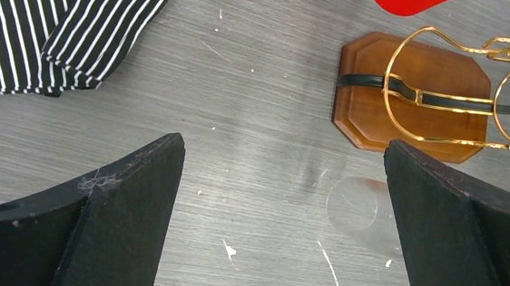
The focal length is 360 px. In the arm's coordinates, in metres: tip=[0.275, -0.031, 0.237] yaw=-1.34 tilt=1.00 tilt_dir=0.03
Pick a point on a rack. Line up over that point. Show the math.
Rack: pixel (452, 96)
Where the gripper would land: (219, 135)
Offset right in the image ≈ 0.267 m
Offset up in the image ≈ 0.049 m
Image right, in the arm's axes = (cos(yaw), sin(yaw)) = (cos(-1.34), sin(-1.34)) = (0.229, -0.973)
Image up, in the arm's axes = (-sin(yaw), cos(yaw)) = (0.973, 0.229)
Move = offset right × image right + offset up × image up = 0.267 × (0.229, -0.973) + 0.049 × (0.973, 0.229) = (0.109, -0.249) m
Goal = tip + move = (0.275, -0.031) + (0.109, -0.249) = (0.384, -0.280) m
Length of the move = √(0.109² + (-0.249)²) = 0.272 m
Lined up before the move (within 0.02 m)? 0.272 ≥ 0.02, so no
